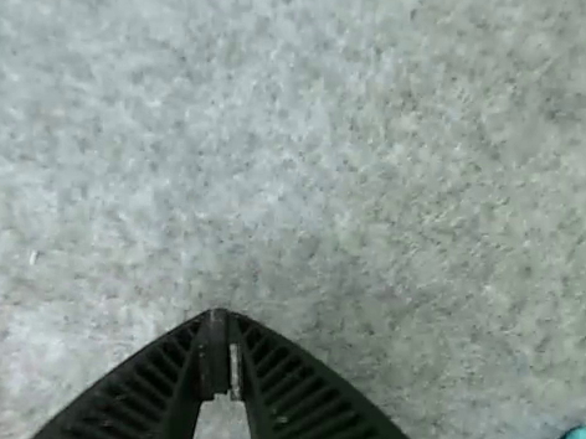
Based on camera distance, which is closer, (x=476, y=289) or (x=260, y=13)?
(x=260, y=13)

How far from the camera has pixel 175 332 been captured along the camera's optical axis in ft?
0.366

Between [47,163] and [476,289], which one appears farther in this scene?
[476,289]

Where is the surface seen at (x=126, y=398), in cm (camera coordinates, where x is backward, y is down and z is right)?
(-9.4, 3.1, -2.9)

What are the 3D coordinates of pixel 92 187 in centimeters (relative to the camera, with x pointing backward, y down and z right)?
(-10.6, -0.6, -3.8)

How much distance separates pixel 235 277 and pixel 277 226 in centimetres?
1.4

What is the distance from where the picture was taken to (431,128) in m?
0.115

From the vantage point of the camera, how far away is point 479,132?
0.384ft

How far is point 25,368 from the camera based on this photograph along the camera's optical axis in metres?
0.112

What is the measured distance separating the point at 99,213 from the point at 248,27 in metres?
0.045

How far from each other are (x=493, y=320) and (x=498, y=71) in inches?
2.11

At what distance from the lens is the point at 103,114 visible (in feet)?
0.337

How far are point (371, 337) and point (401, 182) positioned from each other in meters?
0.035

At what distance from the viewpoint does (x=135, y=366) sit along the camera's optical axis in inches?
4.00

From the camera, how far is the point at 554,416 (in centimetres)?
13.9

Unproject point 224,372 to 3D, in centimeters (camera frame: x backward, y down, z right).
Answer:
(-11.4, 3.1, -1.4)

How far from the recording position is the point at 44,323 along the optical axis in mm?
111

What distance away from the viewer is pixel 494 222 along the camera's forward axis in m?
0.123

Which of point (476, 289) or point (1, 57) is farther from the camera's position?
point (476, 289)

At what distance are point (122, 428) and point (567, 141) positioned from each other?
0.334 ft

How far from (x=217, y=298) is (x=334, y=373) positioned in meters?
0.029
